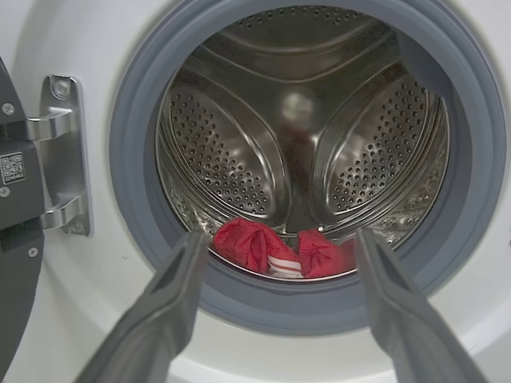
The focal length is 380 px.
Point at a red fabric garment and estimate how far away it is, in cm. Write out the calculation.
Pixel: (245, 240)
Opposite edges: (220, 229), (282, 260)
Span in pixels = √((282 - 220)² + (260 - 229)²) = 69 px
Physical span ≈ 9.0 cm
Distance = focal length × physical span / span in pixels = 380 × 9.0 / 69 = 49.6 cm
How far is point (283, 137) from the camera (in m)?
0.696
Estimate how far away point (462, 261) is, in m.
0.364
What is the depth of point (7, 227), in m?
0.278
